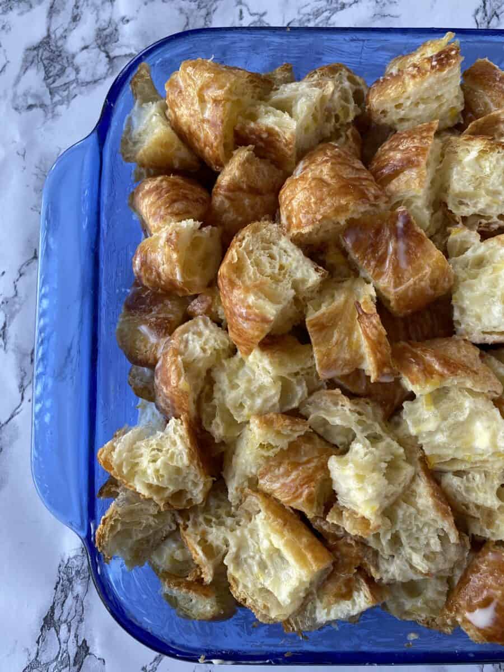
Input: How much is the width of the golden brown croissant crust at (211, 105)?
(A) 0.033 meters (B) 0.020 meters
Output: A
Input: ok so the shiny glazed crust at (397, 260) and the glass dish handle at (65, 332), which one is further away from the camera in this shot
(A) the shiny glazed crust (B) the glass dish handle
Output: B
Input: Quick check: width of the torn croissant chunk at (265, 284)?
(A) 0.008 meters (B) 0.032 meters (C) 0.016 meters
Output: B
